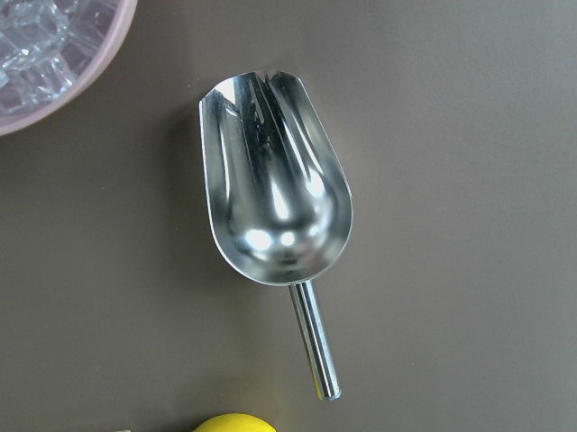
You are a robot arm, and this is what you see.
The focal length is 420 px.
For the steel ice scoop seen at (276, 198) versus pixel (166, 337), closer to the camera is the steel ice scoop seen at (276, 198).
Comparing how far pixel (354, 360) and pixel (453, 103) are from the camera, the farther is pixel (354, 360).
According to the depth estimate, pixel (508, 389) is 15 inches from the camera.
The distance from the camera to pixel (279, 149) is 11 inches.
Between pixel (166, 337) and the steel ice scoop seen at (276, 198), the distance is 6 inches.
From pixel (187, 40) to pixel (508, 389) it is 16 inches.
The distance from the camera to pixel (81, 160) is 12 inches.
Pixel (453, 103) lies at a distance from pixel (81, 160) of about 11 inches.
